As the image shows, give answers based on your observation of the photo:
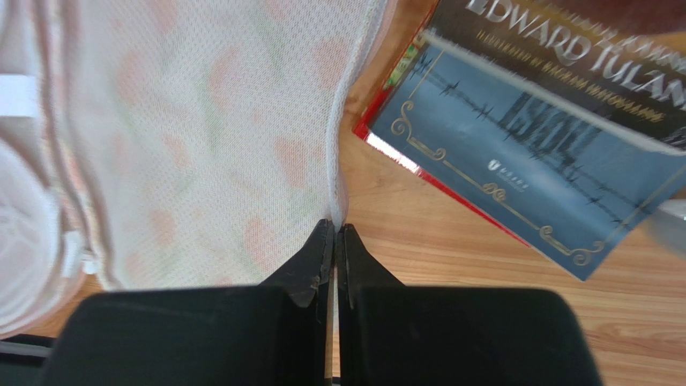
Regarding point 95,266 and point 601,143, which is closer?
point 601,143

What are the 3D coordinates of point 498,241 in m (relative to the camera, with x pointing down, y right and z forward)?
(0.033, 0.105, 0.227)

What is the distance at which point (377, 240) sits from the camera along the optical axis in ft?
0.755

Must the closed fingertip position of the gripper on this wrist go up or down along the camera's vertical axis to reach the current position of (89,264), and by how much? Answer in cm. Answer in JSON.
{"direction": "down", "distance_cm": 3.3}

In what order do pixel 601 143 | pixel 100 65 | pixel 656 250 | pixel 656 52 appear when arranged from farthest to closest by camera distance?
pixel 656 250 → pixel 100 65 → pixel 601 143 → pixel 656 52

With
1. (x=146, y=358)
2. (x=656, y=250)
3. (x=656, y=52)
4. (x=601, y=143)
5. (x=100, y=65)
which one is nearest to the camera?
(x=146, y=358)

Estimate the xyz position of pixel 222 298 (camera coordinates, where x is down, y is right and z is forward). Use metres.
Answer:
(0.010, -0.011, 0.034)

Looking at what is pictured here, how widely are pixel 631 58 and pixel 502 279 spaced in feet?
0.487

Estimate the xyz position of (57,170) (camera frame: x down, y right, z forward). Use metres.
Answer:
(-0.014, -0.181, 0.220)

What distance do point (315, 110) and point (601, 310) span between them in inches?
9.44

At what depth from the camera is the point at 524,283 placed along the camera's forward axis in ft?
0.774

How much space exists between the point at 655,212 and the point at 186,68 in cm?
26.6

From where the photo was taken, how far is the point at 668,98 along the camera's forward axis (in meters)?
0.146

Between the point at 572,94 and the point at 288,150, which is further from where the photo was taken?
the point at 288,150

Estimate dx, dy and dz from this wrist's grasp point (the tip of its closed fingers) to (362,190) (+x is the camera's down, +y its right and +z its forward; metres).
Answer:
(-0.018, 0.016, 0.071)

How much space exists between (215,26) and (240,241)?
13.0 cm

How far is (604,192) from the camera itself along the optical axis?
0.582ft

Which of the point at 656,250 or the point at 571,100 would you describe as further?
the point at 656,250

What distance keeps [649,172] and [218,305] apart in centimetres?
22.0

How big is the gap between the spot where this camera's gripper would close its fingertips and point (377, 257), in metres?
0.093

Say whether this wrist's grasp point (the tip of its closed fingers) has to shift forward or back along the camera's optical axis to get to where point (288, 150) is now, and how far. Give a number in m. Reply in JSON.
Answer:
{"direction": "forward", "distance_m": 0.057}

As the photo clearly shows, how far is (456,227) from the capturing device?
22.6cm

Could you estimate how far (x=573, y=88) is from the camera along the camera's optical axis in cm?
15.1

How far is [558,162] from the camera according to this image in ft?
0.574

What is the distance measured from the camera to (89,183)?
22.3 centimetres

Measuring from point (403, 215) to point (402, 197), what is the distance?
0.012 meters

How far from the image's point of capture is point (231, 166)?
0.702 ft
